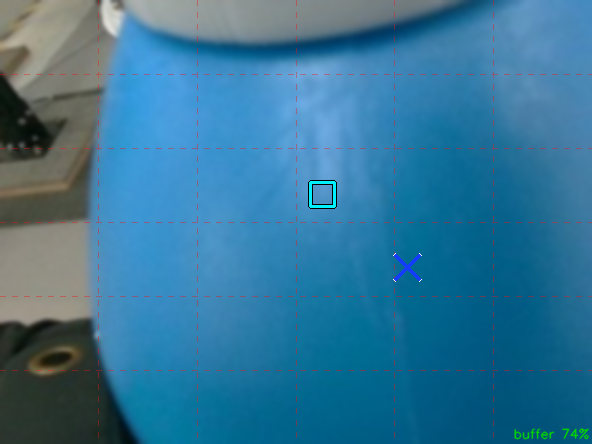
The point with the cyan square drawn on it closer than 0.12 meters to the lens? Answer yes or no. Yes.
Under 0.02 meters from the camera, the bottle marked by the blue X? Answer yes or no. No.
